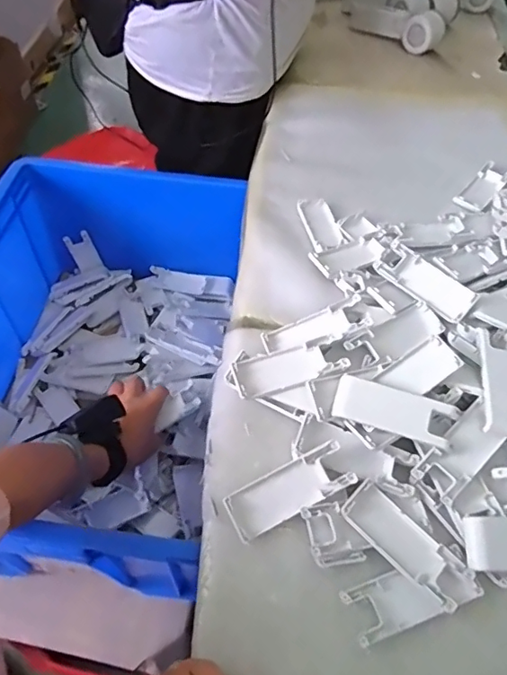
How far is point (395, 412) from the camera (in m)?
0.44
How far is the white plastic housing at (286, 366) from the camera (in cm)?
47.8
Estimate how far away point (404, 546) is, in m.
0.40
